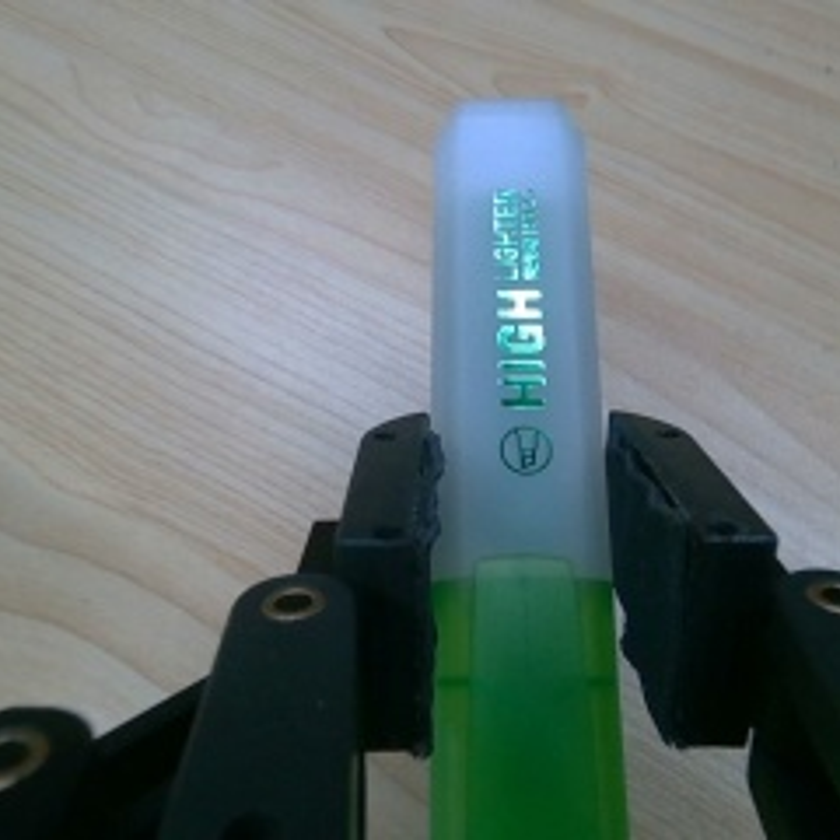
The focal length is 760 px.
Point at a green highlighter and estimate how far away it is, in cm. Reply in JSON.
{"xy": [530, 761], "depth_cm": 7.3}
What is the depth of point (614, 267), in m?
0.192
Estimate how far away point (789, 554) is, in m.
0.160
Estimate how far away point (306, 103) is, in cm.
21.5
